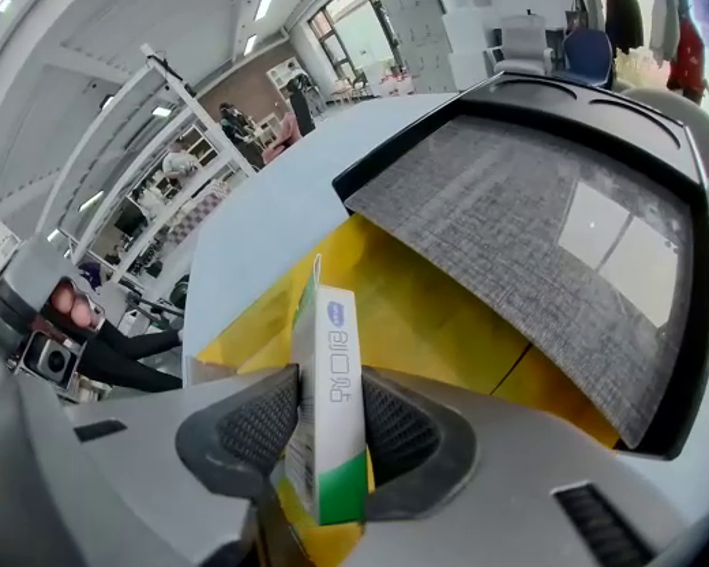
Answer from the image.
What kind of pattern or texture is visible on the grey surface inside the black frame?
A woven, fabric-like texture
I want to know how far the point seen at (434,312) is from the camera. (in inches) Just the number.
6.3
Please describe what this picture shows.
A gripper holds a small white and green box above a pale table bearing a yellow item and a black tray with a grey surface, with a cluttered indoor workspace in the background.
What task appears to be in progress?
Picking up or placing a small box
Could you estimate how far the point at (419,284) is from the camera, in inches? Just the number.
7.0
